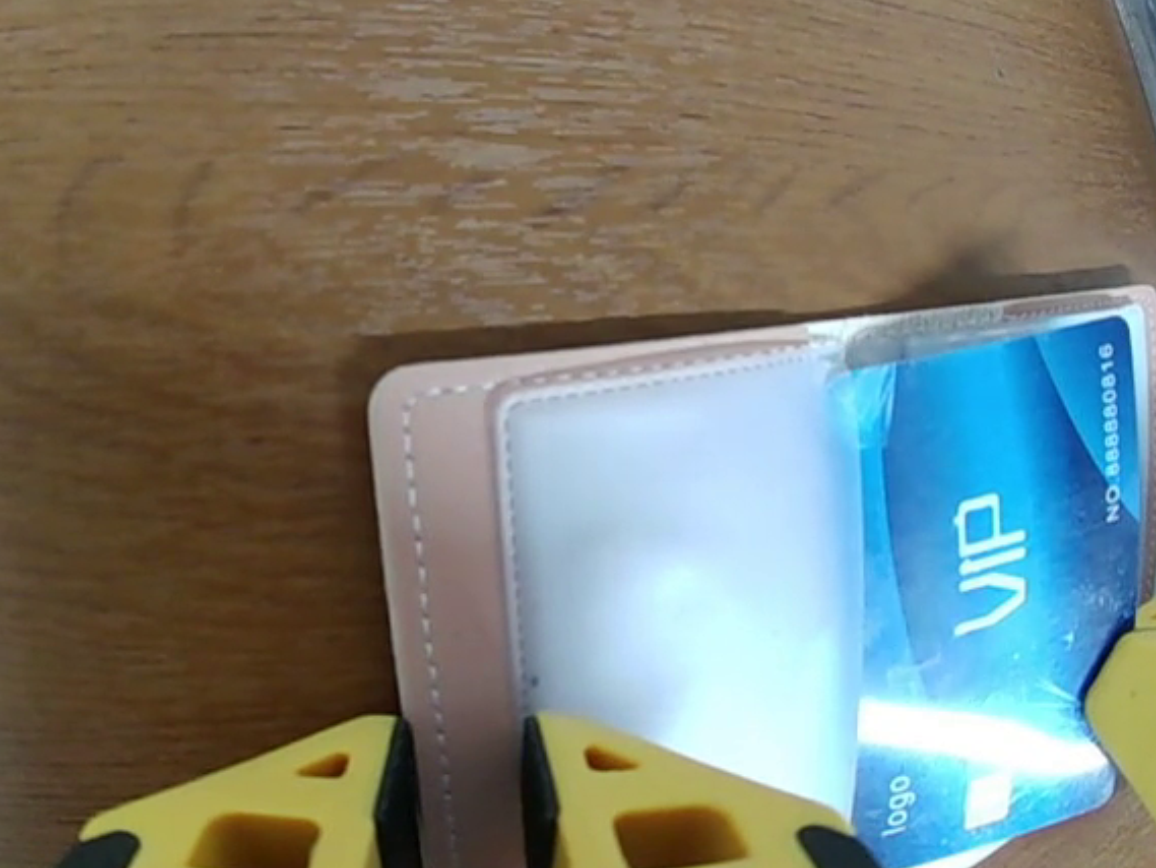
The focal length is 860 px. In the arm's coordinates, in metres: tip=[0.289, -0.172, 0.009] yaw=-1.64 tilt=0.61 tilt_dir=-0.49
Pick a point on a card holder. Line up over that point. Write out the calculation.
Card holder: pixel (598, 525)
Going straight down, the gripper lands at: (505, 729)
Error right in the picture ≈ 0.010 m
Error up in the picture ≈ 0.025 m
Picture right, in the arm's axes = (cos(yaw), sin(yaw)) = (cos(-1.64), sin(-1.64)) = (-0.069, -0.998)
Picture up, in the arm's axes = (-sin(yaw), cos(yaw)) = (0.998, -0.069)
Move = error right × picture right + error up × picture up = 0.010 × (-0.069, -0.998) + 0.025 × (0.998, -0.069) = (0.024, -0.012) m
Goal = tip + move = (0.289, -0.172) + (0.024, -0.012) = (0.313, -0.184) m
Length of the move = √(0.024² + (-0.012)²) = 0.027 m
Lined up before moving (within 0.02 m)? 0.027 ≥ 0.02, so no
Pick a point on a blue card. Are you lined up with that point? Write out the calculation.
Blue card: pixel (1004, 545)
Going straight down, the gripper lands at: (505, 729)
Error right in the picture ≈ 0.067 m
Error up in the picture ≈ 0.017 m
Picture right, in the arm's axes = (cos(yaw), sin(yaw)) = (cos(-1.64), sin(-1.64)) = (-0.069, -0.998)
Picture up, in the arm's axes = (-sin(yaw), cos(yaw)) = (0.998, -0.069)
Move = error right × picture right + error up × picture up = 0.067 × (-0.069, -0.998) + 0.017 × (0.998, -0.069) = (0.012, -0.068) m
Goal = tip + move = (0.289, -0.172) + (0.012, -0.068) = (0.301, -0.240) m
Length of the move = √(0.012² + (-0.068)²) = 0.069 m
Lined up (within 0.02 m)? 0.069 ≥ 0.02, so no
